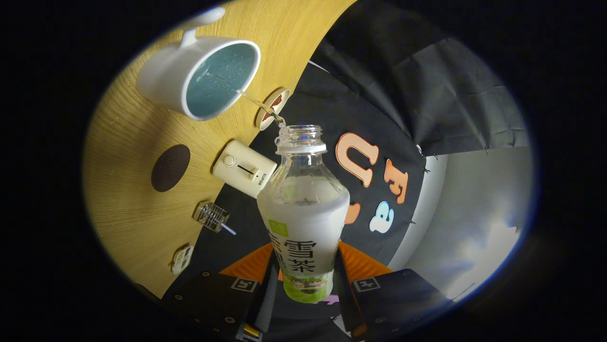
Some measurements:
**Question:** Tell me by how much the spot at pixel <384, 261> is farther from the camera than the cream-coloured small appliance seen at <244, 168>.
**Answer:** Roughly 54.1 cm.

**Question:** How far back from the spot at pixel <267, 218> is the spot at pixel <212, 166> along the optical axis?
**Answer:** Roughly 28.2 cm.

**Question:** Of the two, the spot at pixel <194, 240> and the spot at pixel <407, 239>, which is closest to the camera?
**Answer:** The spot at pixel <194, 240>.

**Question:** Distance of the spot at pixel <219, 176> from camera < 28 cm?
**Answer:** No.

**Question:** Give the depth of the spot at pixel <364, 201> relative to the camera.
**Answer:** Roughly 83.8 cm.

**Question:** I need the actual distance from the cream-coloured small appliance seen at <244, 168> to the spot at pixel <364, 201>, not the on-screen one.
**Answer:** Roughly 69.3 cm.

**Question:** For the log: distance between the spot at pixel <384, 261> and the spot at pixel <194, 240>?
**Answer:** Roughly 124.6 cm.

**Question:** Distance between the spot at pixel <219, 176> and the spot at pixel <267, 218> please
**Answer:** Roughly 35.9 cm.

